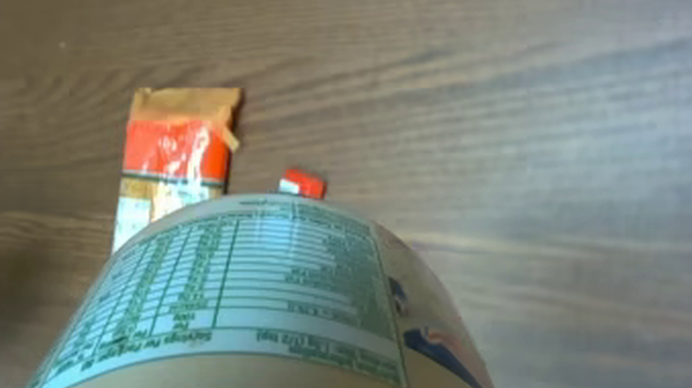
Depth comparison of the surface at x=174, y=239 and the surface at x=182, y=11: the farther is the surface at x=182, y=11.
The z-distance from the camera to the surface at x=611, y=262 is 40.5 cm.
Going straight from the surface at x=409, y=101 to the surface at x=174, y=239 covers 37.1 cm.
